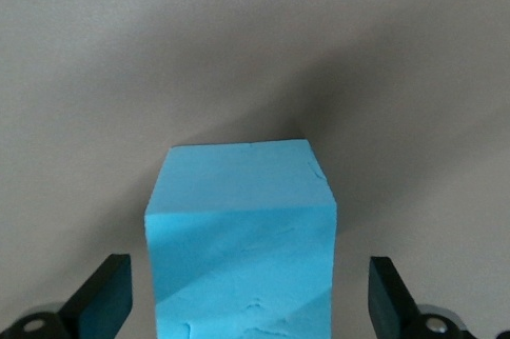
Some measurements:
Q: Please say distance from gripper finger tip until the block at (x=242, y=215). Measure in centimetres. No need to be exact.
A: 5 cm
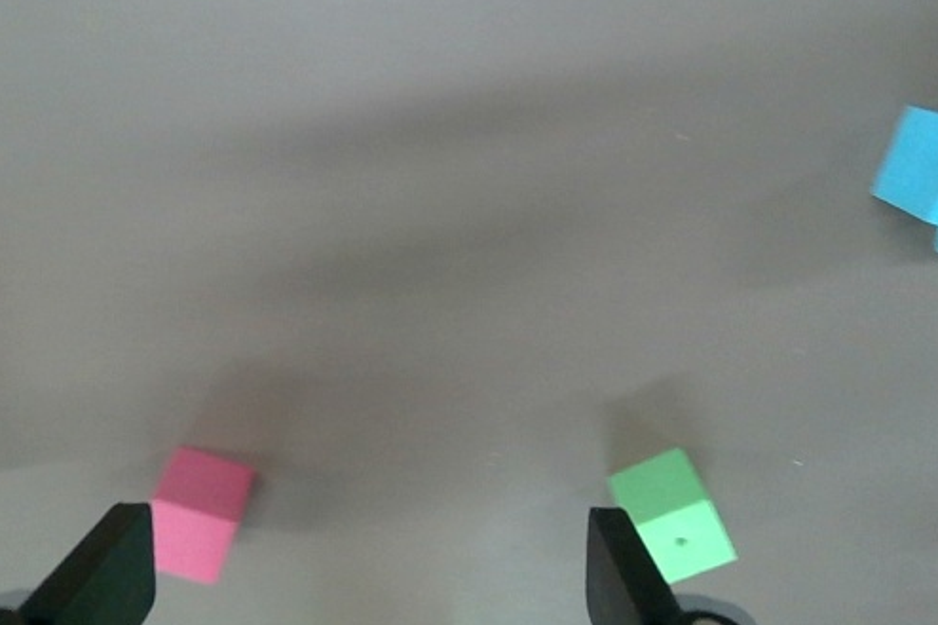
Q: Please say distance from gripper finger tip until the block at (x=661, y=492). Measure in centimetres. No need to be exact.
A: 42 cm
